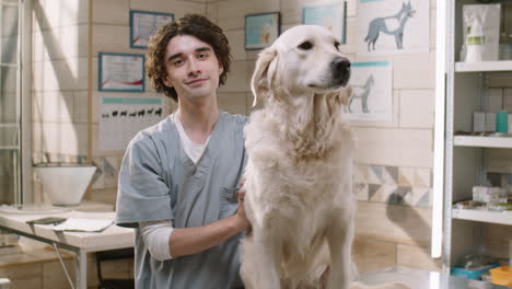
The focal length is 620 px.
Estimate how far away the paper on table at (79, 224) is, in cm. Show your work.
Edge pixels: (57, 224), (110, 226)
Physical span ≈ 27.0 cm
Span in pixels = sqrt((110 - 57)^2 + (226 - 224)^2) = 53 px
Distance from the camera = focal length * physical span / span in pixels = 620 * 27.0 / 53 = 315.8 cm
